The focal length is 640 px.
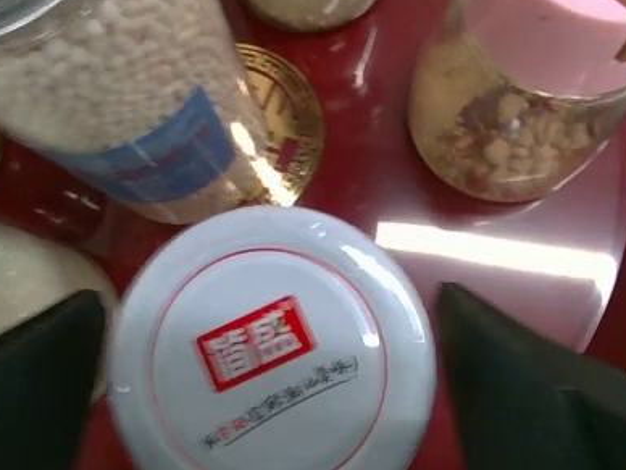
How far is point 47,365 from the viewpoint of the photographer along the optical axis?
0.11 m

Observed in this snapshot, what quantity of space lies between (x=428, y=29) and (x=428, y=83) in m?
0.05

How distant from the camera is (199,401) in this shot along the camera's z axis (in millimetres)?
110

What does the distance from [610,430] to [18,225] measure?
21.0 cm

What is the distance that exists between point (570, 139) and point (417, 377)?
8.9 cm

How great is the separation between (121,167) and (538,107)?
9.9 cm

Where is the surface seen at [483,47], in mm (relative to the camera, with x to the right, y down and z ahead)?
(39, -43, 144)

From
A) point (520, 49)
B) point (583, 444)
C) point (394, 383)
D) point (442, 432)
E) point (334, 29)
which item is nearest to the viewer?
point (583, 444)

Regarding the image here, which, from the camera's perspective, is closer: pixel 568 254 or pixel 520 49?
pixel 520 49

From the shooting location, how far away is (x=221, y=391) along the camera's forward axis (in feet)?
0.36

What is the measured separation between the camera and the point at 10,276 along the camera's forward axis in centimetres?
14.7

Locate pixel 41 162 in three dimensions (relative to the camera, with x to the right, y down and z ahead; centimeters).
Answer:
(-10.1, -2.7, 23.0)

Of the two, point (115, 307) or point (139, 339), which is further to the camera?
point (115, 307)

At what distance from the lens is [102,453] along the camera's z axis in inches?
8.19

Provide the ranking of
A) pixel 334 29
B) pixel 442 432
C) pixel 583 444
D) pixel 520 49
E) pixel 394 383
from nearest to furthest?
pixel 583 444 < pixel 394 383 < pixel 520 49 < pixel 442 432 < pixel 334 29

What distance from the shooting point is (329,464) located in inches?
4.29

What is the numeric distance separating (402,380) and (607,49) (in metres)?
0.07

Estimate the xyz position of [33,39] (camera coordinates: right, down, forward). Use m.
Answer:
(-0.042, -0.029, 0.093)

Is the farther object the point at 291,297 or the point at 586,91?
the point at 586,91

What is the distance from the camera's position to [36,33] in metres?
0.09

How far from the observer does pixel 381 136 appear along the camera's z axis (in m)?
0.22

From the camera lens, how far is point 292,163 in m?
0.22
